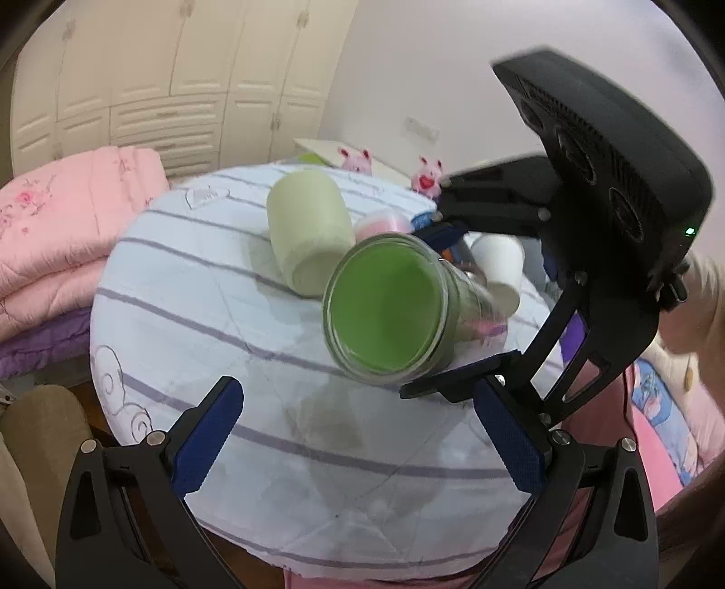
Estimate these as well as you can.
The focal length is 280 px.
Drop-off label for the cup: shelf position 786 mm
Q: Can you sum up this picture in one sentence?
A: A black gripper holds a cup with a green end above a table with other cups on it, in a room with pale cabinets and folded pink bedding.
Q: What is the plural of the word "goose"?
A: Geese
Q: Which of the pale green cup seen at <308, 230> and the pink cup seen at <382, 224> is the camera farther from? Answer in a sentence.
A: Comparing the pale green cup seen at <308, 230> with the pink cup seen at <382, 224>, the object at greater depth is the pink cup.
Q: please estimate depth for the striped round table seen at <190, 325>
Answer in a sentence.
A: Looking through the camera, the striped round table seen at <190, 325> is about 17.4 centimeters away.
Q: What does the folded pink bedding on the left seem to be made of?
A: Soft quilted fabric
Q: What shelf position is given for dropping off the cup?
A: 786 mm
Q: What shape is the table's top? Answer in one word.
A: Round
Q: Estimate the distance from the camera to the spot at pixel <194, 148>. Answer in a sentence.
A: Measured from the camera, the spot at pixel <194, 148> is 142.5 centimeters away.
